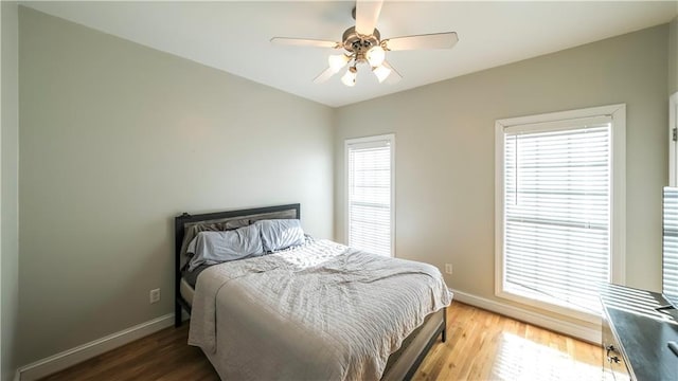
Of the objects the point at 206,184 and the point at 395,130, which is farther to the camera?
the point at 395,130

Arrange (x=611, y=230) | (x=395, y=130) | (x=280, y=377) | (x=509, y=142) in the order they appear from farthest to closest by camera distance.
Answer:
(x=395, y=130)
(x=509, y=142)
(x=611, y=230)
(x=280, y=377)

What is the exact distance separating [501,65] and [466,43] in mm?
677

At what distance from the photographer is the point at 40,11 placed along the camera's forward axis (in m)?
1.78

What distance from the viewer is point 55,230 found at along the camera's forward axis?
6.10 feet

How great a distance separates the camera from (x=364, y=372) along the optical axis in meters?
1.25

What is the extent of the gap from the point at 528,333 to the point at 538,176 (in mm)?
1475

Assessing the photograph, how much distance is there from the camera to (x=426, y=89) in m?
3.14

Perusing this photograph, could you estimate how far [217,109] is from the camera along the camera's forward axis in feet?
9.00

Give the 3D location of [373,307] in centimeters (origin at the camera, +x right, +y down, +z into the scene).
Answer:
(21, 71, 153)

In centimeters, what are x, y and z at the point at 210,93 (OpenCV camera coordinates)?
(-135, -102, 267)

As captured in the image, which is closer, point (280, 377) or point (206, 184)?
point (280, 377)

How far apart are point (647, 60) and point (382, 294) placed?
273 centimetres

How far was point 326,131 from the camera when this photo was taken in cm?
404

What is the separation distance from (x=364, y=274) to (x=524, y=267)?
1.74m

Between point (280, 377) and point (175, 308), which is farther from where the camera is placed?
point (175, 308)

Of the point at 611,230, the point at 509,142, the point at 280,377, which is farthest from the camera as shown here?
the point at 509,142

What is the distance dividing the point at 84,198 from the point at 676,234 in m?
3.81

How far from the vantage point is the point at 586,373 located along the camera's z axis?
1.84 metres

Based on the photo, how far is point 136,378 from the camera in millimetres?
1808

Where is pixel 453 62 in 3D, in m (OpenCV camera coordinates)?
(1.16, -1.28, 2.55)

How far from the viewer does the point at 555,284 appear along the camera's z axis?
2.39 meters

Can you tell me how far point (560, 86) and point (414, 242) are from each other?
2.17 m
